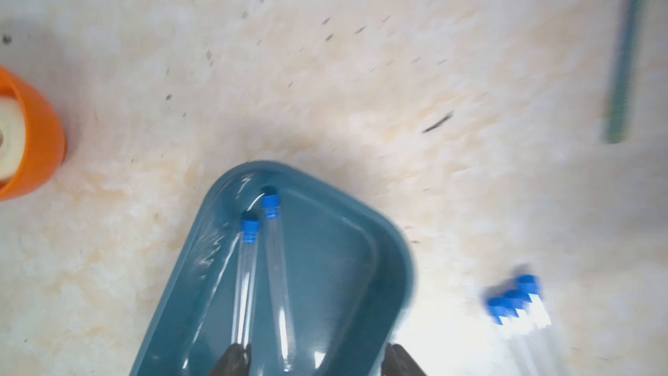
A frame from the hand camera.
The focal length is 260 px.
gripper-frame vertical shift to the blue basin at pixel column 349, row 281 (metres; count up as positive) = -0.077
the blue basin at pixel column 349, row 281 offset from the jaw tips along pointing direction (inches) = 4.7
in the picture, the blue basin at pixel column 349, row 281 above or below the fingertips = above
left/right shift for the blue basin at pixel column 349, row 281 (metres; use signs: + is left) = -0.038
